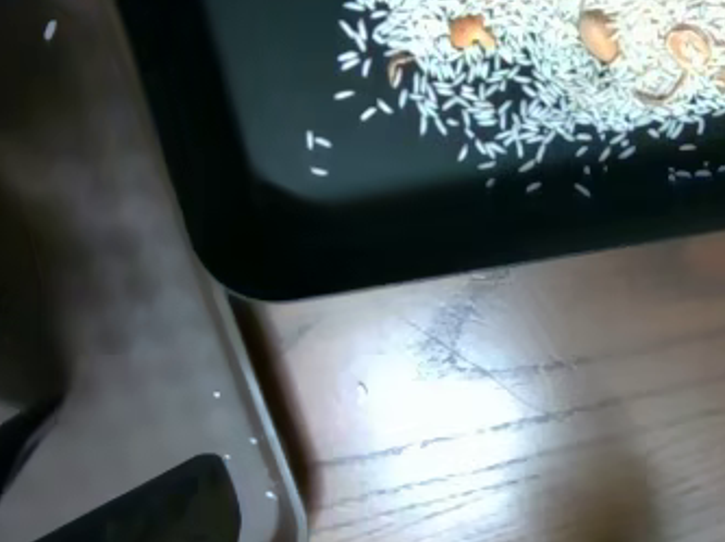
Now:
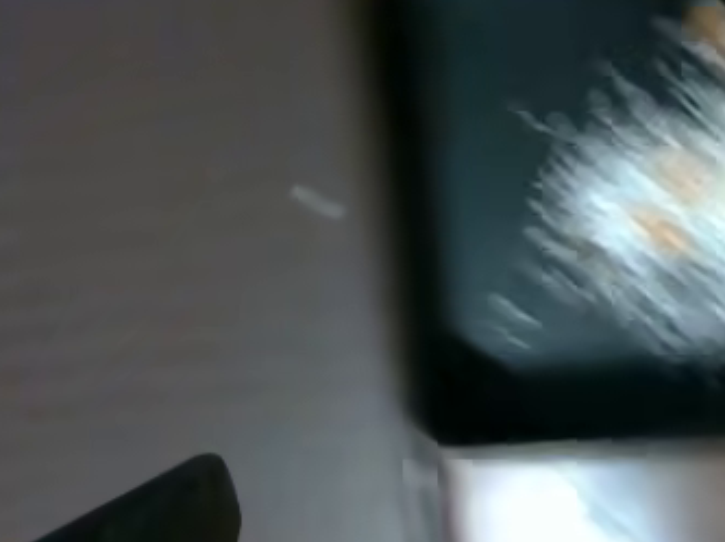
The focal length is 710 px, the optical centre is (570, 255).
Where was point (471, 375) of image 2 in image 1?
[274, 217]
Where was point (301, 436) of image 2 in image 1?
[82, 316]
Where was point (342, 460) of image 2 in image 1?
[140, 335]
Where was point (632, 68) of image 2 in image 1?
out of view
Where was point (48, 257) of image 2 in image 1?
out of view
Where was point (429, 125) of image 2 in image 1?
out of view
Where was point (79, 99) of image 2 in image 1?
out of view
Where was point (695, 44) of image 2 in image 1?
out of view
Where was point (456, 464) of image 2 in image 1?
[275, 319]
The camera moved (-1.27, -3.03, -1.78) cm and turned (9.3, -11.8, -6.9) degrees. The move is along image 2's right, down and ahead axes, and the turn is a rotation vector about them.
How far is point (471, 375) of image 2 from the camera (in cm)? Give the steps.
In image 1: (274, 217)
Lens distortion: small
Corrected for the turn = (274, 217) rotated by (-9.3, 11.8, 6.9) degrees = (433, 307)
Parallax in y = 307 - 375 = -68 px
Pixels from centre = 307 - 255 = 52 px
Depth = (focal length * move down - pixels from centre * move ahead) / parallax = (710 * (-3.03) - 52 * (-1.78)) / (-68) = (-2151.3 - (-92.56)) / (-68) = -2058.74 / (-68) = 30.3 cm
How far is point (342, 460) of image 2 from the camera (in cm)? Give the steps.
In image 1: (140, 335)
Lens distortion: small
Corrected for the turn = (140, 335) rotated by (-9.3, 11.8, 6.9) degrees = (300, 400)
Parallax in y = 400 - 460 = -60 px
Pixels from centre = 400 - 255 = 145 px
Depth = (focal length * move down - pixels from centre * move ahead) / parallax = (710 * (-3.03) - 145 * (-1.78)) / (-60) = (-2151.3 - (-258.1)) / (-60) = -1893.2 / (-60) = 31.6 cm
